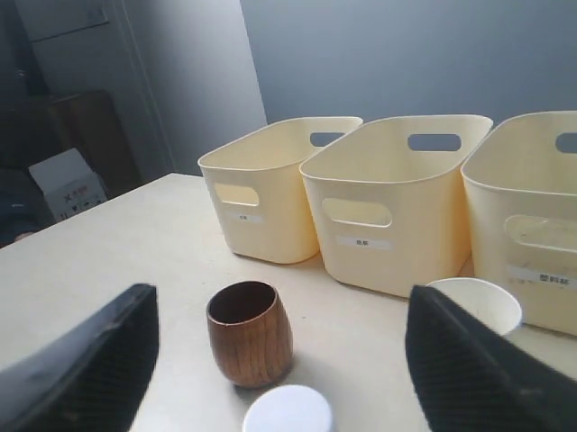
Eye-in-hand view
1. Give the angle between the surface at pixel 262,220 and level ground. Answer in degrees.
86°
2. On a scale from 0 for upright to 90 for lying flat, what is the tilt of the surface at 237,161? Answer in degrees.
3°
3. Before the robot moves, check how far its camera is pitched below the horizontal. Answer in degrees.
24°
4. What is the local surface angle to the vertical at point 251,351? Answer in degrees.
3°
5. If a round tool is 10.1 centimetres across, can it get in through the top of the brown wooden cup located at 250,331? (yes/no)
No
